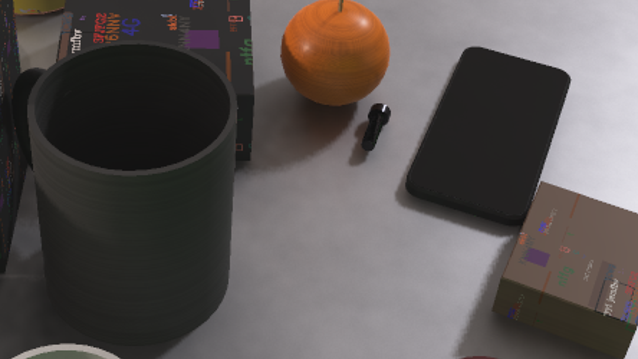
> Give me the depth of the bolt at column 375, row 125.
Approximately 26.2 inches.
> how about the box at column 581, row 269, is it farther than 50 inches from the camera
No.
> How much distance separates the camera from point column 155, row 5?
Approximately 26.2 inches.
> Which has the lower depth value, the phone at column 490, row 137 or point column 104, row 257?
Point column 104, row 257.
